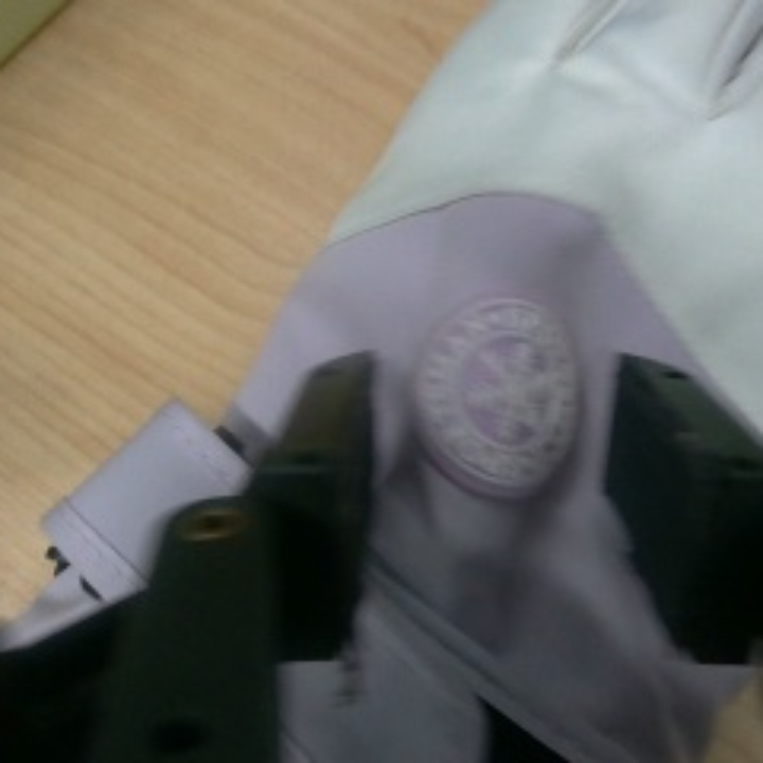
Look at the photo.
**Question:** Any round badge in view? Yes or no?
**Answer:** yes

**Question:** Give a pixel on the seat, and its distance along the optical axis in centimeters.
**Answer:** I'd need a view that shows the seat, and this one doesn't.

